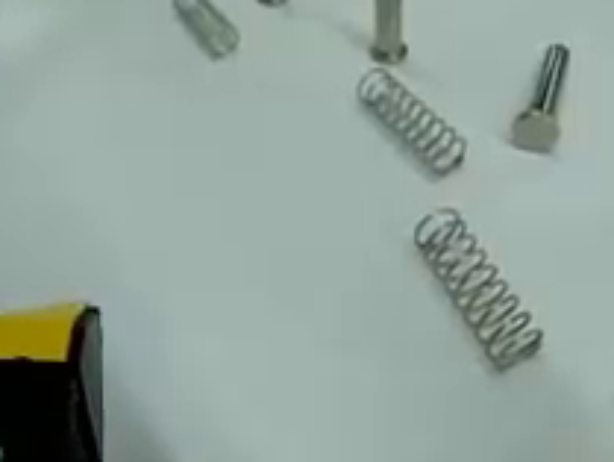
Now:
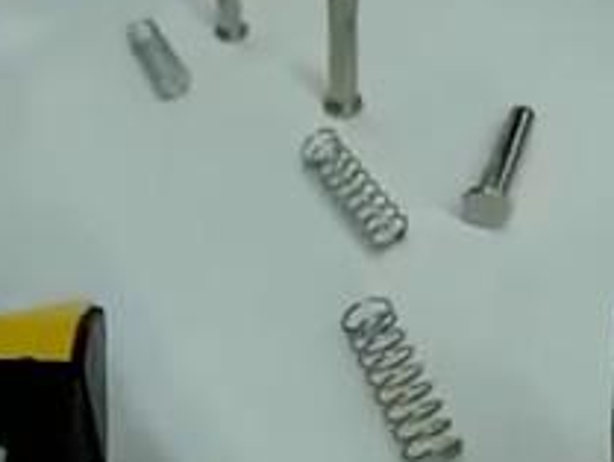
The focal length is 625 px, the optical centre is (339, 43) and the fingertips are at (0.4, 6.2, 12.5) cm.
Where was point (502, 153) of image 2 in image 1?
[543, 85]
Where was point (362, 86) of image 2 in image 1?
[406, 36]
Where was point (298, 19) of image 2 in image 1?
out of view
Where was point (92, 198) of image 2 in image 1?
[153, 149]
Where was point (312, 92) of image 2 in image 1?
[358, 45]
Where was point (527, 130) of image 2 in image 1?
[564, 65]
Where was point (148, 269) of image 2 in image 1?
[208, 224]
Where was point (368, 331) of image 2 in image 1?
[440, 241]
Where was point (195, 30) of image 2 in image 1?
out of view
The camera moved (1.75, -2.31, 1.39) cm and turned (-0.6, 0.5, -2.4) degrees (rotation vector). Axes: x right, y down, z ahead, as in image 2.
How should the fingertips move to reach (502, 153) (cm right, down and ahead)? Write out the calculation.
In image 1: (543, 85)
Lens distortion: small
Without the rotation = (543, 85) rotated by (0.6, -0.5, 2.4) degrees = (535, 87)
Shift in y = 87 − 153 = -66 px
Pixels from centre = 87 − 43 = 44 px
Depth = (focal length × move down − pixels from centre × move ahead) ÷ shift = (625 × (-2.31) − 44 × 1.39) ÷ (-66) = (-1443.75 − 61.16) ÷ (-66) = -1504.91 ÷ (-66) = 22.8 cm
Right of the camera ≈ 6.1 cm
Down from the camera ≈ 4.1 cm
Offset = (right, down, depth) − fingertips = (6.1, 4.1, 22.8) − (0.4, 6.2, 12.5) = (5.7, -2.1, 10.3) cm
Is that point where the fingertips would close? no
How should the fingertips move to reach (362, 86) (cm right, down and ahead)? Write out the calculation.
In image 1: (406, 36)
Lens distortion: small
Without the rotation = (406, 36) rotated by (0.6, -0.5, 2.4) degrees = (401, 32)
Shift in y = 32 − 86 = -54 px
Pixels from centre = 32 − 43 = -11 px
Depth = (focal length × move down − pixels from centre × move ahead) ÷ shift = (625 × (-2.31) − (-11) × 1.39) ÷ (-54) = (-1443.75 − (-15.29)) ÷ (-54) = -1428.46 ÷ (-54) = 26.5 cm
Right of the camera = (x − centre x) × depth ÷ focal length = (362 − 339) × 26.5 ÷ 625 = 1.0 cm
Down from the camera = (y − centre y) × depth ÷ focal length = (86 − 43) × 26.5 ÷ 625 = 1.8 cm
Offset = (right, down, depth) − fingertips = (1.0, 1.8, 26.5) − (0.4, 6.2, 12.5) = (0.6, -4.4, 14.0) cm
Is that point where the fingertips would close? no
